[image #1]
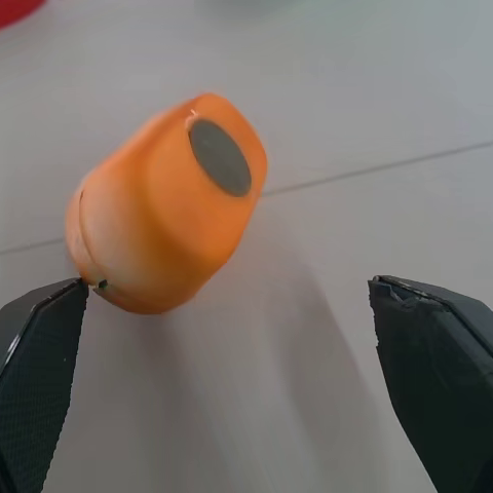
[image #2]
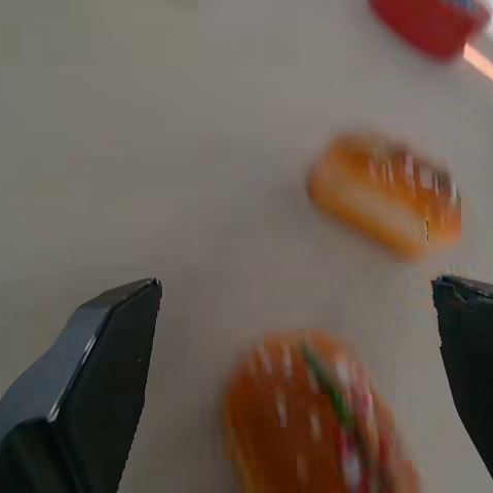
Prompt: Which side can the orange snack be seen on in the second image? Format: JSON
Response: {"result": "right"}

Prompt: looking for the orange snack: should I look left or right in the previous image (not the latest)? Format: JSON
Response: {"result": "left"}

